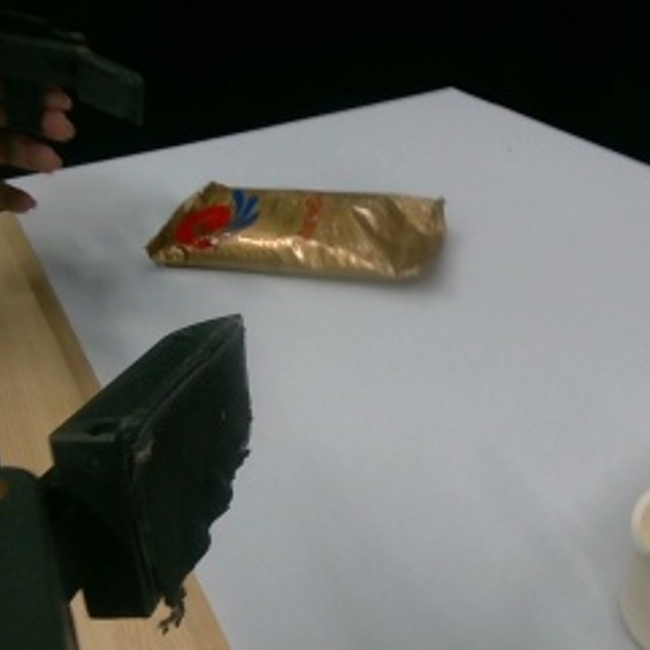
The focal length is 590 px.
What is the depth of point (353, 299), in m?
0.379
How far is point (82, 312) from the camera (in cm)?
36.2
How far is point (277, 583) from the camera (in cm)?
22.7
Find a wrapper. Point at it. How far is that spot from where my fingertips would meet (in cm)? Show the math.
Where the fingertips would meet: at (462, 358), depth ≈ 11.2 cm
Wrapper: at (242, 228), depth ≈ 39.8 cm
Ahead = object depth − fingertip depth = 39.8 − 11.2 = 28.6 cm
Right of the fingertips ≈ -12.6 cm
Down from the fingertips ≈ -7.1 cm
Straight-line distance = √(ahead² + right² + down²) = √(28.6² + (-12.6)² + (-7.1)²) = 32.0 cm
